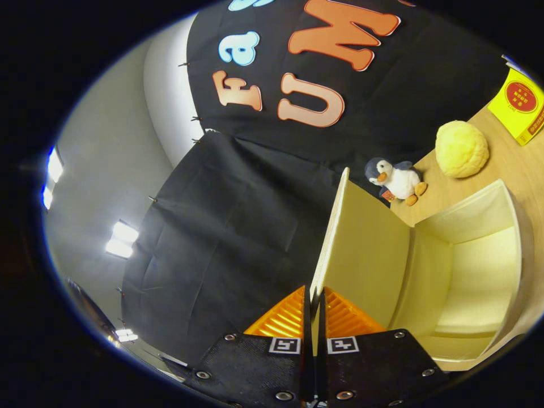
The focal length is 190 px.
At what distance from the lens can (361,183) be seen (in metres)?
1.016

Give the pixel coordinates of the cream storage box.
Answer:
[475, 266]

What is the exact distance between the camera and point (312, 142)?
38.08 inches

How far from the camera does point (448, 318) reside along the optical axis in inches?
6.41

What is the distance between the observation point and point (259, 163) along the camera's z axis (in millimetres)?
1178

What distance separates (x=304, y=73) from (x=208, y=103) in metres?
0.707

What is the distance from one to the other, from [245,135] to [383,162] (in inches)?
37.38

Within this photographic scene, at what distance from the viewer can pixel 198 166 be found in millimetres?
1180

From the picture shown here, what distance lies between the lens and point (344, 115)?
2.256 feet

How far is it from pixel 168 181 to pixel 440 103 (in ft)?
5.021

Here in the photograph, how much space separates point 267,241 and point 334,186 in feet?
1.743

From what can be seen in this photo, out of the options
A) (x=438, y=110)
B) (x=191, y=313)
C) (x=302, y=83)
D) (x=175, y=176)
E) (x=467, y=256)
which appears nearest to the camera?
(x=467, y=256)

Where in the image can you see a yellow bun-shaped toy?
(461,149)

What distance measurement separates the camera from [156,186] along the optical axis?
91.80 inches

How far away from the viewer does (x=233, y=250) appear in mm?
932

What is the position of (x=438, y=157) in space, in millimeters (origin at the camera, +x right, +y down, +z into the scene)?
(414, -148, 322)

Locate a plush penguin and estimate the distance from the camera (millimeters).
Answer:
[398, 179], 514 millimeters

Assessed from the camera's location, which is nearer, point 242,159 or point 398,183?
point 398,183

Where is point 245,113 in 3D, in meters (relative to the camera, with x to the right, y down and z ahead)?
(-0.187, -0.602, 0.965)

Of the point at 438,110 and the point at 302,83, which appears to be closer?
the point at 438,110

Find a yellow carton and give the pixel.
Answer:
(520, 106)
